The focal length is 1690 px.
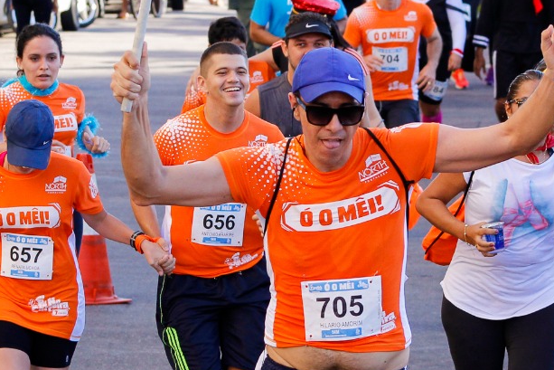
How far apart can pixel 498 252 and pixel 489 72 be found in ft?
47.4

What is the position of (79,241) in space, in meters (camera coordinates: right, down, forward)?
(-1.05, 0.30, 9.04)

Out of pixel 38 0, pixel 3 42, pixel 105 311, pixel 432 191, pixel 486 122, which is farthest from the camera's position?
pixel 3 42

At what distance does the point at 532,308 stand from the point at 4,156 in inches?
81.4

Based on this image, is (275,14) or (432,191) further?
(275,14)

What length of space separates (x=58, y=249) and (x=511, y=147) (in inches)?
92.9

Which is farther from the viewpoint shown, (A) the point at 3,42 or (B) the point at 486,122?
(A) the point at 3,42

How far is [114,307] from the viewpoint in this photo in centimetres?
986

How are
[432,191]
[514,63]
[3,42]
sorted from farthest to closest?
[3,42] → [514,63] → [432,191]

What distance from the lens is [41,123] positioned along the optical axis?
247 inches

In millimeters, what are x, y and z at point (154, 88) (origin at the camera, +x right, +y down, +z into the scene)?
(-1423, -1120, 19535)

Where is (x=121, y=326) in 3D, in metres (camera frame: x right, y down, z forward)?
(-0.86, 0.78, 9.38)

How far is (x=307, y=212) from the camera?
4732 mm

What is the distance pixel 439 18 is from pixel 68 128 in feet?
19.3

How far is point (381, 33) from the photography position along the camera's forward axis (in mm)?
10857

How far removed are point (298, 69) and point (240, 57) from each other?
1818 mm

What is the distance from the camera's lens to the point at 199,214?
6381 mm

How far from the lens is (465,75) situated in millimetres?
21528

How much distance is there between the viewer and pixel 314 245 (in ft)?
15.5

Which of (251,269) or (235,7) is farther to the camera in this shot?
(235,7)

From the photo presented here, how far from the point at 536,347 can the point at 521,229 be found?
1.40 feet

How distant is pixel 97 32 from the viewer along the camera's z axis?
26374mm

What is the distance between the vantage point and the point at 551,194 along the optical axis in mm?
6099
